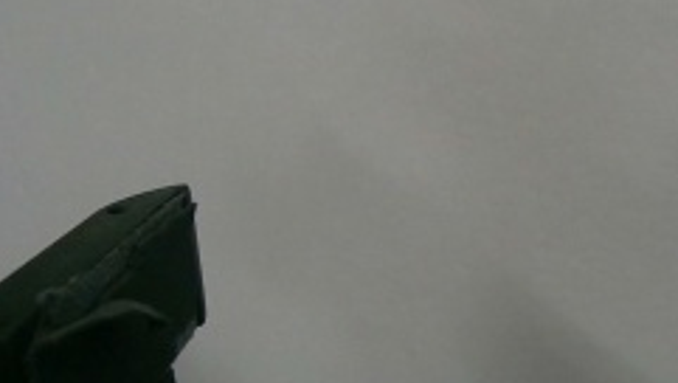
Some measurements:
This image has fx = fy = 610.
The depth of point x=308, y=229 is 16.8 centimetres.
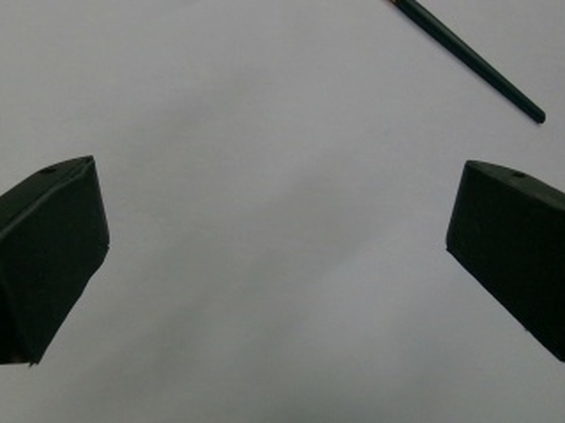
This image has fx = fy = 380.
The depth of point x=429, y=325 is 16.6 centimetres.
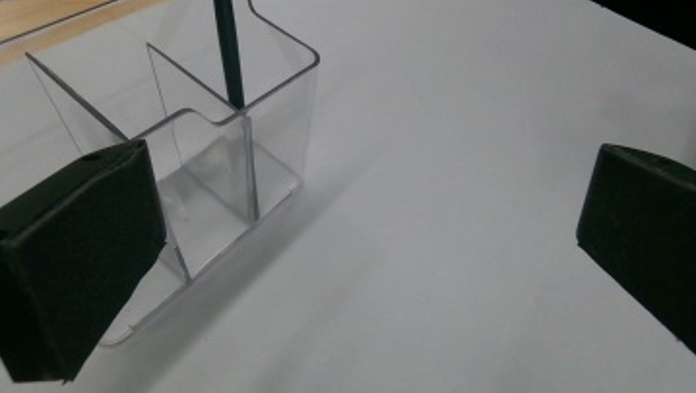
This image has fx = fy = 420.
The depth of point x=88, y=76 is 16.0 centimetres.
